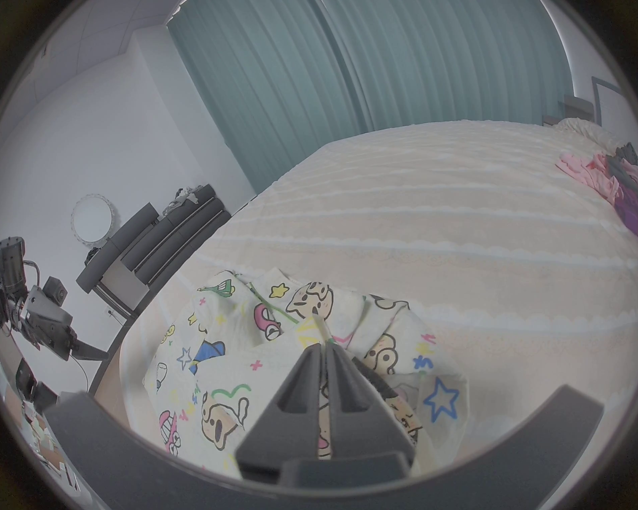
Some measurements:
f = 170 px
> For this image, determine the depth of the spot at pixel 414,193. Tell me briefly.
10.1 inches, roughly.
> Let me know the depth of the spot at pixel 182,228. Tell me briefly.
I'd estimate 56.8 inches.
> At what distance from the camera does the spot at pixel 265,221 appear? Tell me briefly.
Somewhere near 15.6 inches.
> closer one? the spot at pixel 281,110 / the spot at pixel 360,110
Tell me briefly.
The spot at pixel 360,110 is closest.
> Let me know the depth of the spot at pixel 261,144. Tell me briefly.
64.8 inches.
> Camera-to-spot at pixel 407,327 range? Tell me briefly.
Somewhere near 4.2 inches.
> How much distance lies between the spot at pixel 360,110 and the spot at pixel 407,327, point to point? Tell me briefly.
I get 59.9 inches.
